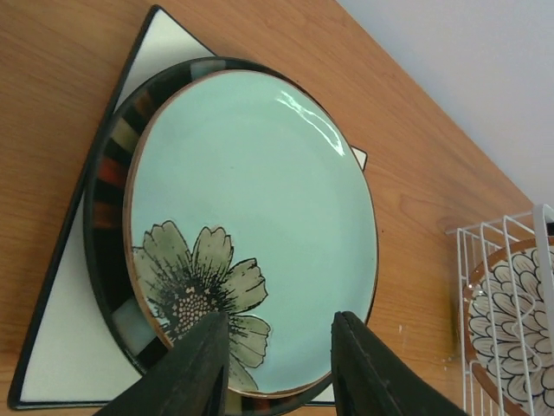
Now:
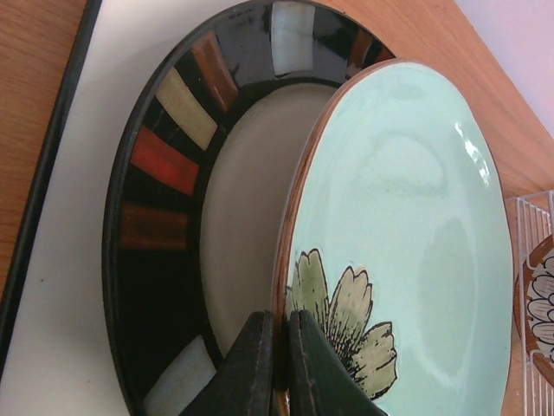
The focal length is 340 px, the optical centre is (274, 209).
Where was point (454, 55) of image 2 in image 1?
[400, 110]
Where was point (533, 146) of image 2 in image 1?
[489, 187]
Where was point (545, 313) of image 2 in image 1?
[484, 329]
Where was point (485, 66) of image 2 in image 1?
[434, 119]
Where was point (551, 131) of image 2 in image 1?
[510, 176]
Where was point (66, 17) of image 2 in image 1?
[99, 90]
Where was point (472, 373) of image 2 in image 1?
hidden
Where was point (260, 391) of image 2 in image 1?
on the gripper
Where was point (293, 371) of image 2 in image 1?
on the gripper
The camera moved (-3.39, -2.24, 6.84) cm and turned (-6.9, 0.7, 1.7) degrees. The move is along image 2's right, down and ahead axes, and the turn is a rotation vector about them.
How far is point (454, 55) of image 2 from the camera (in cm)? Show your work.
In image 1: (400, 110)
Lens distortion: small
With the camera's turn undone = (400, 110) rotated by (6.9, -0.7, -1.7) degrees = (397, 60)
Shift in x = 397 - 454 = -57 px
Pixels from centre = 397 - 274 = 123 px
Depth = (focal length * move right - pixels from centre * move ahead) / shift = (340 * (-3.39) - 123 * 6.84) / (-57) = (-1152.6 - 841.32) / (-57) = -1993.92 / (-57) = 35.0 cm
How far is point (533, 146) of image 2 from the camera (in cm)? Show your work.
In image 1: (489, 187)
Lens distortion: small
With the camera's turn undone = (489, 187) rotated by (6.9, -0.7, -1.7) degrees = (485, 139)
Shift in x = 485 - 533 = -48 px
Pixels from centre = 485 - 274 = 211 px
Depth = (focal length * move right - pixels from centre * move ahead) / shift = (340 * (-3.39) - 211 * 6.84) / (-48) = (-1152.6 - 1443.24) / (-48) = -2595.84 / (-48) = 54.1 cm
